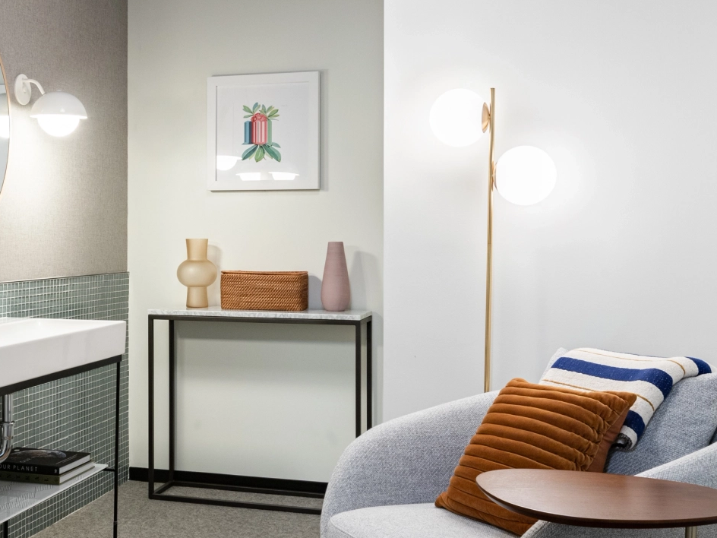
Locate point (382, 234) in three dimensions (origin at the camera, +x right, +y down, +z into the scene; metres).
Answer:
(0.09, -0.14, 3.98)

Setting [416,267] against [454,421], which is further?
[416,267]

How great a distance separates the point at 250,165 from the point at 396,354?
137 centimetres

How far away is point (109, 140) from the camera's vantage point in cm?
402

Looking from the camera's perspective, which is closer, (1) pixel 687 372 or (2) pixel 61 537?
(1) pixel 687 372

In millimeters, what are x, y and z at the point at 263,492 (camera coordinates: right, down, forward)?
(-406, 932, 4118)

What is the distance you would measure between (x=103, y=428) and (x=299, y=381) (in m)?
0.84

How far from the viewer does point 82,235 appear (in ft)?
12.4

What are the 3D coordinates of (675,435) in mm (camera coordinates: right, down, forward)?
(722, 383, 2411)

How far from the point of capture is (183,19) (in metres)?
4.18

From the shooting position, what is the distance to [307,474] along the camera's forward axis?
412cm

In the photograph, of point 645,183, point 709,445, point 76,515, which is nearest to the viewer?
point 709,445

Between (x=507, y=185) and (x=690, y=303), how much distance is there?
0.64 metres

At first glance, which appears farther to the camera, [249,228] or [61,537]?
[249,228]

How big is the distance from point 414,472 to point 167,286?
1996mm

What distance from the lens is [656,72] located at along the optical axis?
2930 millimetres

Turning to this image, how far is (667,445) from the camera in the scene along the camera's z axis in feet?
7.92

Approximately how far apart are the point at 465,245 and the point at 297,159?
1253mm

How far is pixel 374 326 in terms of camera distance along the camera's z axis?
4.05 m

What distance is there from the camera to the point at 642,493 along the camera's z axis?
1.89 m

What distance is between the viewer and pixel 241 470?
164 inches

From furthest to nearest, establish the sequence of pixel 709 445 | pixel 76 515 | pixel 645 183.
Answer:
pixel 76 515 → pixel 645 183 → pixel 709 445

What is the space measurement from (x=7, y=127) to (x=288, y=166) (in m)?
1.28
